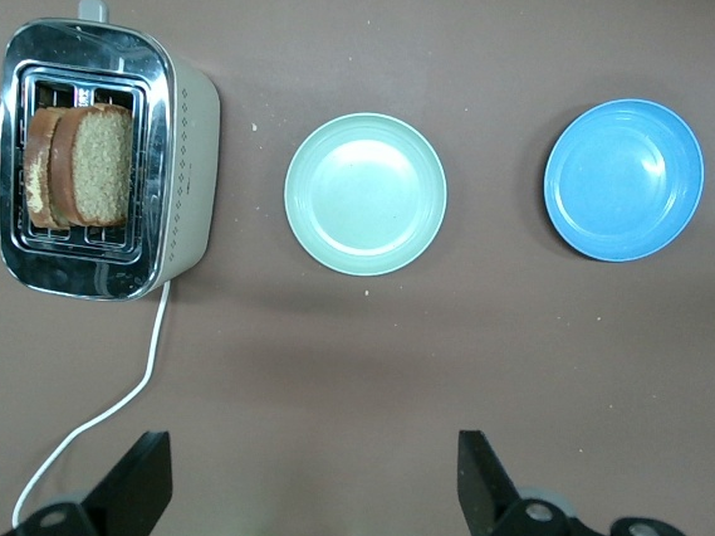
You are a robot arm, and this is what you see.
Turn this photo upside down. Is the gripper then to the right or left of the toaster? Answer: left
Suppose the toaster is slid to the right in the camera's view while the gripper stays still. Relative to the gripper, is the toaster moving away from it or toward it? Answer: toward it
